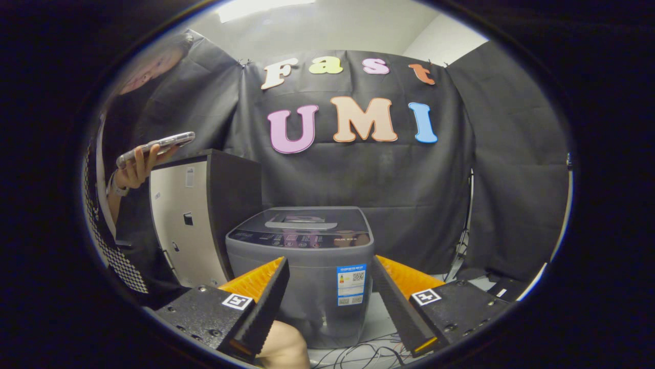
From the lens, the point at (287, 220) is about 51 centimeters away.
The point at (410, 94) lies at roughly 76 centimeters from the camera.
Looking through the camera, the point at (460, 146) is about 78 centimeters away.
For the point at (358, 196) versus the point at (322, 315), the deeper object is the point at (358, 196).
The distance between the lens and the point at (286, 178) is 86 centimeters.
Relative to the camera, the point at (406, 117) sits at a depth of 77 centimeters.
